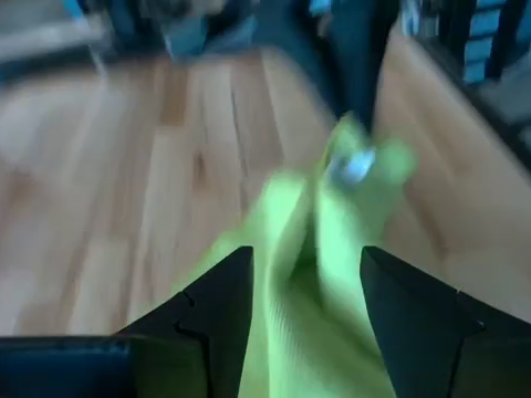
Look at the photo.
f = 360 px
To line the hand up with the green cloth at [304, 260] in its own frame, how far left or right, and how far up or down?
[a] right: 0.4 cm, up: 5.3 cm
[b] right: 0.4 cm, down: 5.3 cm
[b]

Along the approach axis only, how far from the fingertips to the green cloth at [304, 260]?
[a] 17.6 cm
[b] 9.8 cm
[b]

